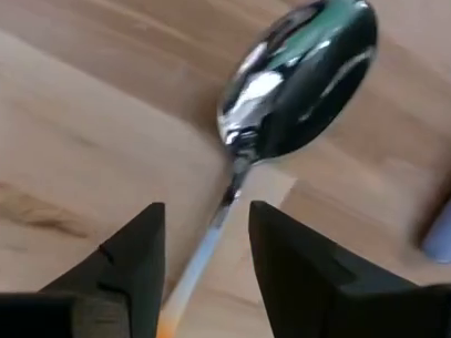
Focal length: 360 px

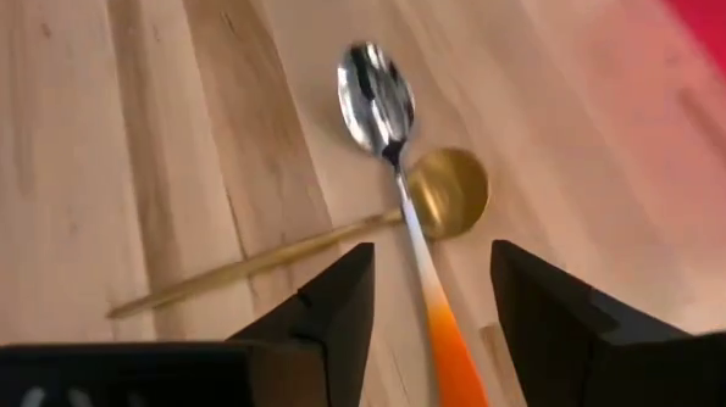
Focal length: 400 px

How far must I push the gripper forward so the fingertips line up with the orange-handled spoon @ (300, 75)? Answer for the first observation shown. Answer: approximately 1.1 cm
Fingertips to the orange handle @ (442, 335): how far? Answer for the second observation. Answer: approximately 7.2 cm
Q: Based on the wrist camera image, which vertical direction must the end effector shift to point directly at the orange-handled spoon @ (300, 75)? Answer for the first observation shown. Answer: up
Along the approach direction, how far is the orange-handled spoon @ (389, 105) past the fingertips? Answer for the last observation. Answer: approximately 9.3 cm
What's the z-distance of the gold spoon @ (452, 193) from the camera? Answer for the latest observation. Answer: approximately 17.9 cm
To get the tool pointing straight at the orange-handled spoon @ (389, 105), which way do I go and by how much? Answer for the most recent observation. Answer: left by 1.5 cm, up by 2.8 cm
